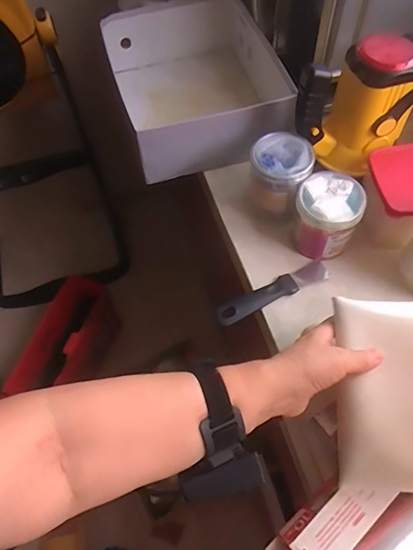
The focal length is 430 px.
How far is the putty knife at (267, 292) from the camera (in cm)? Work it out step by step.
Edges: (217, 318), (325, 268)
True span across the view ≈ 15.9 cm
Apparent span = √((325 − 217)² + (318 − 268)²) = 119 px
Distance from the camera = focal length × true span ÷ apparent span = 430 × 15.9 ÷ 119 = 57.5 cm
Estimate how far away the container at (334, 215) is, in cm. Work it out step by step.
Edges: (327, 171), (327, 259)
True span across the view ≈ 12.0 cm
Apparent span = 259 − 171 = 88 px
Distance from the camera = focal length × true span ÷ apparent span = 430 × 12.0 ÷ 88 = 58.6 cm
